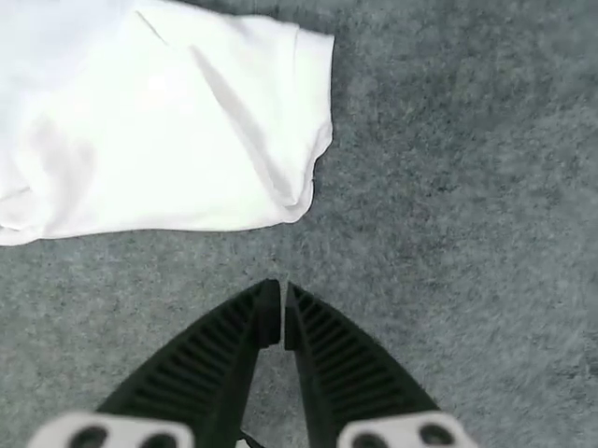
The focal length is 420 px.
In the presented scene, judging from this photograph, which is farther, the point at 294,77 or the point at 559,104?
the point at 559,104

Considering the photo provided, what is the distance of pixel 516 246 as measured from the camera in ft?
0.889

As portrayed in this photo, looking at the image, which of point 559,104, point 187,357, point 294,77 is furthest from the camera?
point 559,104

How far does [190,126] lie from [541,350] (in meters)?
0.270

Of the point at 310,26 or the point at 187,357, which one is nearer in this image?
the point at 187,357

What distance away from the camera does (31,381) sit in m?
0.268

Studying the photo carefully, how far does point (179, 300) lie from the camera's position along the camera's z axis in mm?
263

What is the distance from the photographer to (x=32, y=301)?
258 mm

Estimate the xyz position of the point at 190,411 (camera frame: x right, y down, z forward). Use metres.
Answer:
(-0.023, 0.036, 0.081)

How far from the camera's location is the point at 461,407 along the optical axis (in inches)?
11.39

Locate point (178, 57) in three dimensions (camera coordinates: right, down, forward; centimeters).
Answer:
(-7.1, -9.2, 23.2)

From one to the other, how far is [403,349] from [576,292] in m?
0.121

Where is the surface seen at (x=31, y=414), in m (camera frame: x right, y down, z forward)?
(-0.179, 0.123, 0.272)

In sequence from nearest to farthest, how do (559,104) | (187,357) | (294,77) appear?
(187,357)
(294,77)
(559,104)

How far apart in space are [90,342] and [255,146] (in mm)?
162

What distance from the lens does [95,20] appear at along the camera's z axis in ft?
0.751

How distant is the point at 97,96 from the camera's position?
237mm

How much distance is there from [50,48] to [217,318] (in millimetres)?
207

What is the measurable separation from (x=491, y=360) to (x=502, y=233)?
0.288ft

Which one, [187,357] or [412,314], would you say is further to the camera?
[412,314]

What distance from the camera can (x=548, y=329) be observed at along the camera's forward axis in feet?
0.930

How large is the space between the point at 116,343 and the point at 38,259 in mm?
69

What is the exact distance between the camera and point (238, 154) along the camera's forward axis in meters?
0.242
